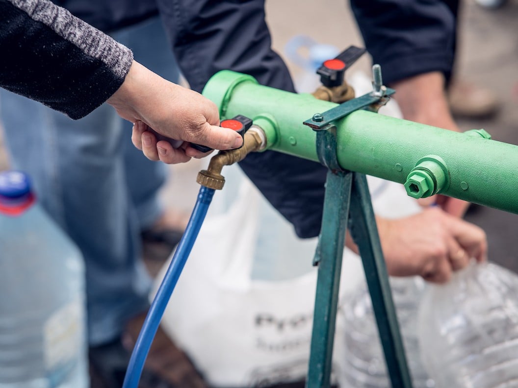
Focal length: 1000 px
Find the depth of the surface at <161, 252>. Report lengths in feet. 6.3 feet
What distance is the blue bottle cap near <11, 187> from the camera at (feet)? 4.6 feet
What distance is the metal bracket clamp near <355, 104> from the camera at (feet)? 3.3 feet
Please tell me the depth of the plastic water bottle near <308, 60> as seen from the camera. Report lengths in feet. 5.6 feet
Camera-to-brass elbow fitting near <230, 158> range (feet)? 3.3 feet
